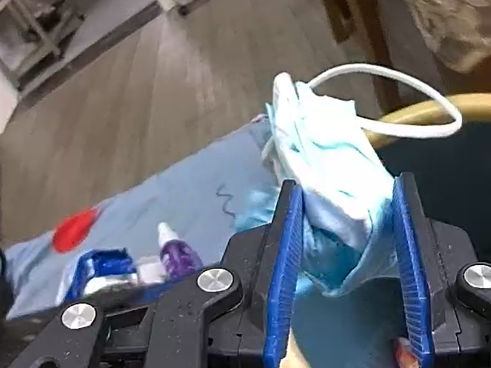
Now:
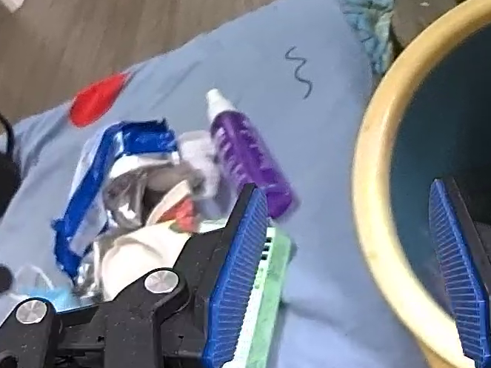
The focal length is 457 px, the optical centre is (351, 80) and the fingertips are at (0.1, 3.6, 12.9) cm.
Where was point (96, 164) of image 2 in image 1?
[74, 284]
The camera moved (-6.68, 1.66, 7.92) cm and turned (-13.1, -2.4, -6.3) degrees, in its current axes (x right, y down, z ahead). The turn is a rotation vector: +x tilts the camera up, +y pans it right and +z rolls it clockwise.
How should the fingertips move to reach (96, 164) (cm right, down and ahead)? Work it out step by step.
Same point in image 1: (74, 284)
Lens distortion: too large to triangulate
Depth by eye ≈ 30.9 cm
Right of the camera ≈ -19.6 cm
Down from the camera ≈ 6.4 cm
From the fingertips = (right, down, depth) - fingertips = (-19.6, 6.4, 30.9) - (0.1, 3.6, 12.9) = (-19.7, 2.8, 18.0) cm
Is that point where the fingertips would close? no
